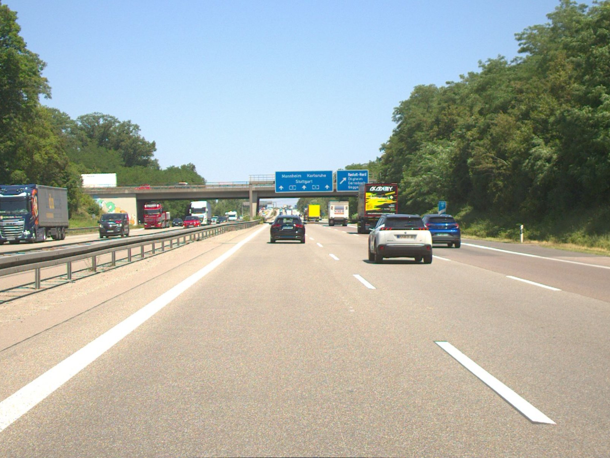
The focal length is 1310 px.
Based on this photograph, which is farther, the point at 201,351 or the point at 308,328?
the point at 308,328

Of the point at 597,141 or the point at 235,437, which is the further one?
the point at 597,141

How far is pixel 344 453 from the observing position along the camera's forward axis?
8.36 meters

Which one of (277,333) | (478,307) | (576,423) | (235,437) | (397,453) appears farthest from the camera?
(478,307)

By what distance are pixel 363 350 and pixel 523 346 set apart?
6.69ft

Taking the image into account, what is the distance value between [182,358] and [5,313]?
6.51 meters

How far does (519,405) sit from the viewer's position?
1051cm

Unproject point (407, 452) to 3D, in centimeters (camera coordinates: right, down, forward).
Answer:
(66, 142, 838)

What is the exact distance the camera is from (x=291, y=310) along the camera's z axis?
2011 cm

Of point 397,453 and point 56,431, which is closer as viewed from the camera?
point 397,453

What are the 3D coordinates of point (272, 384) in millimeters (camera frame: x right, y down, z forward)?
(-294, 1385, 11714)

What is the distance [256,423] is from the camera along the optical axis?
9.52 meters

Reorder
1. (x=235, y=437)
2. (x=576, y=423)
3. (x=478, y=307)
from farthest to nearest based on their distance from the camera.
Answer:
1. (x=478, y=307)
2. (x=576, y=423)
3. (x=235, y=437)

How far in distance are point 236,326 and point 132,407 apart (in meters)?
7.29

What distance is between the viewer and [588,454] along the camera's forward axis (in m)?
8.43

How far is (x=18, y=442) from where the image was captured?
8657 millimetres

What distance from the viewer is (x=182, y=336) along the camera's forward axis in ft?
52.6

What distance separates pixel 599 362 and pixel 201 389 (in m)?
4.61

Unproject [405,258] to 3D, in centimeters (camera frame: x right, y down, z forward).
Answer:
(297, 86, 3891)

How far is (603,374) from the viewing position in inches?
497

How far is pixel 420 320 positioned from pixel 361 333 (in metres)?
2.22

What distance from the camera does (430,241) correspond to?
3863 cm

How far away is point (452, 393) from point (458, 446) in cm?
249
